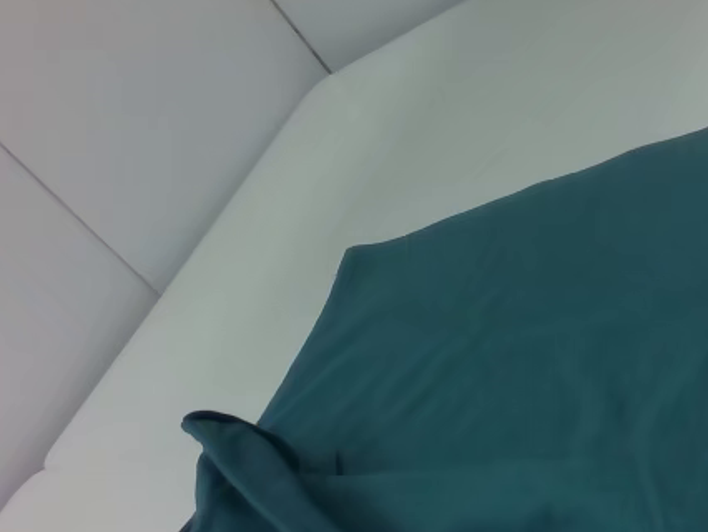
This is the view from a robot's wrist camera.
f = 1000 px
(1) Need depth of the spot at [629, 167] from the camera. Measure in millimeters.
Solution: 580
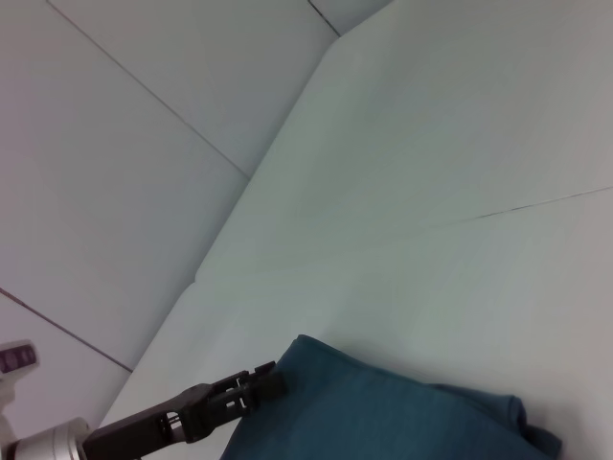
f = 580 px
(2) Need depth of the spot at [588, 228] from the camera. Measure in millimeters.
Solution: 380
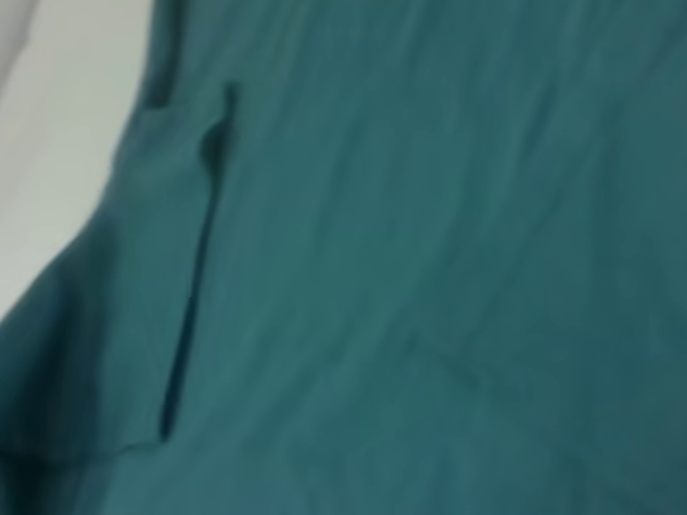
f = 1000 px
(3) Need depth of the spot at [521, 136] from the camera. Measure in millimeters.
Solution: 313
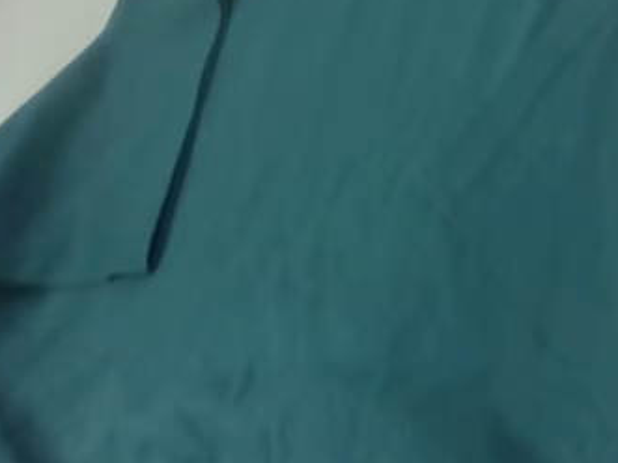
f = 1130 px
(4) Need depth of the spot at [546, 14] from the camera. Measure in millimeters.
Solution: 330
